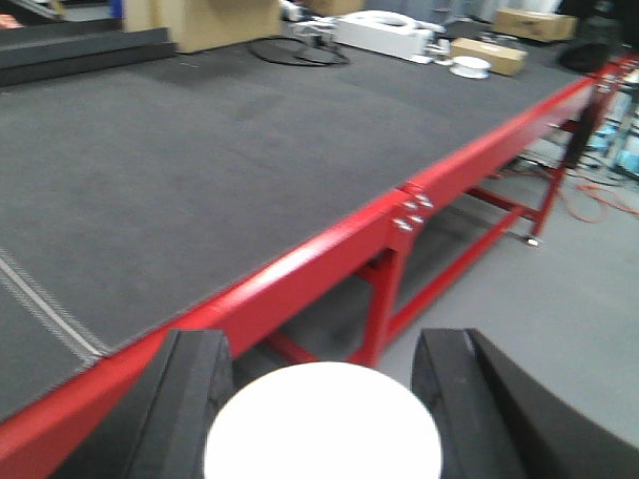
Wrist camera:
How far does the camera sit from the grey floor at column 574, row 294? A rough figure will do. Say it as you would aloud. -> two hundred seven centimetres
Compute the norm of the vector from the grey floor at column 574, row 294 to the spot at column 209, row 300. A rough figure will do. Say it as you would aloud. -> one hundred eighty-three centimetres
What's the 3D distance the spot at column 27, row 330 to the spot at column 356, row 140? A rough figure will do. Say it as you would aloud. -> seventy-two centimetres
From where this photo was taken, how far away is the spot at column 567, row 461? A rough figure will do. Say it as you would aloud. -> eight centimetres
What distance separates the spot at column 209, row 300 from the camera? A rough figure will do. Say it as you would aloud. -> sixty-five centimetres
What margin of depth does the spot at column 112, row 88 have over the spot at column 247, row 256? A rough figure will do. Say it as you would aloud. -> forty-nine centimetres
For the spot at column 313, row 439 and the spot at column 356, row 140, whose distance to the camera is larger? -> the spot at column 356, row 140
